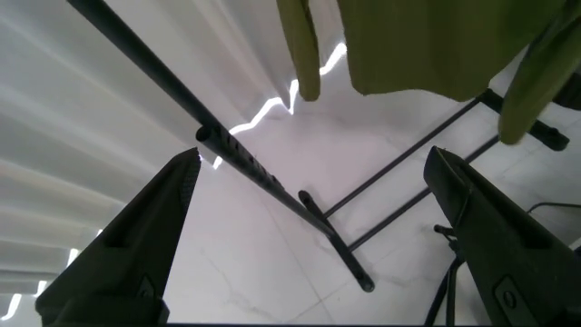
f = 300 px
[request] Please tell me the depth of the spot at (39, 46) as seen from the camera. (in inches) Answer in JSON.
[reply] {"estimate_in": 29.6}
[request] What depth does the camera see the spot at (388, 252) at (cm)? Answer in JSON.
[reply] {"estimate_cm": 94.2}
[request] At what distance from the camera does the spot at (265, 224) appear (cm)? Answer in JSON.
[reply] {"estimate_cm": 112.3}
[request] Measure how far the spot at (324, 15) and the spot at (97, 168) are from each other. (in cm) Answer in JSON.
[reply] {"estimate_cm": 105.3}
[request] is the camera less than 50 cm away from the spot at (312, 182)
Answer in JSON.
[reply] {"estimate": false}
